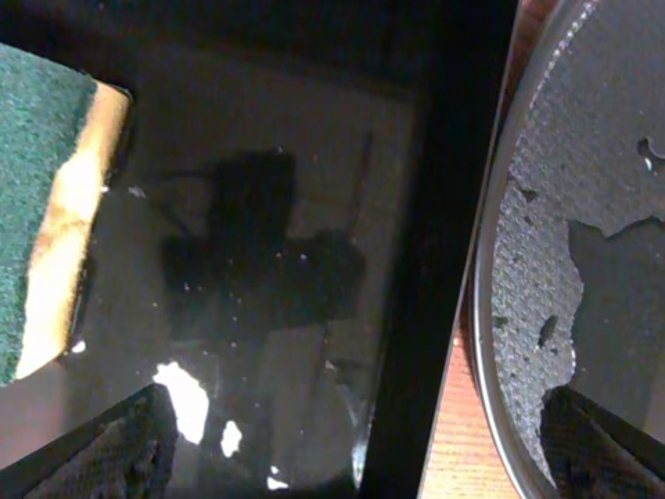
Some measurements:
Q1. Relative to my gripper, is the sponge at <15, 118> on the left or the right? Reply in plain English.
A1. With respect to the fingers, the sponge at <15, 118> is located on the left.

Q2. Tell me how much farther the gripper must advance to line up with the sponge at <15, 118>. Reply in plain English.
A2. In the pointing direction, the distance still to close between the jaws and the sponge at <15, 118> is 4.9cm.

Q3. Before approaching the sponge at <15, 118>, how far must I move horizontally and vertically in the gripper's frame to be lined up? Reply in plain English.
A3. Aligning the claw with the sponge at <15, 118> in the gripper frame takes 8.9cm to the left and 5.2cm up.

